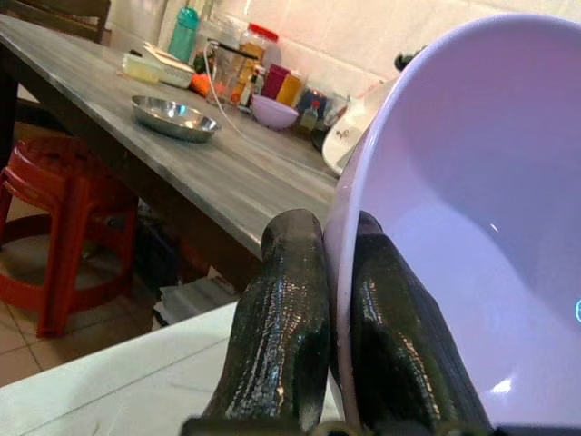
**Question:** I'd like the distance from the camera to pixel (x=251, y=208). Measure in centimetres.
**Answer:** approx. 46.8cm

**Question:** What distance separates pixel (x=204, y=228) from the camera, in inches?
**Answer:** approx. 17.9in

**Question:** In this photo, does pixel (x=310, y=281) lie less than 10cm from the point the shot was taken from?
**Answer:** yes

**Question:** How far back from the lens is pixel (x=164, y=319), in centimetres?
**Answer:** approx. 91.5cm

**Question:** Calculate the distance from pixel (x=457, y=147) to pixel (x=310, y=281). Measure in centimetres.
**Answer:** approx. 8.6cm

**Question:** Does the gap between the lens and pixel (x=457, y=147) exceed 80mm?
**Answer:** yes

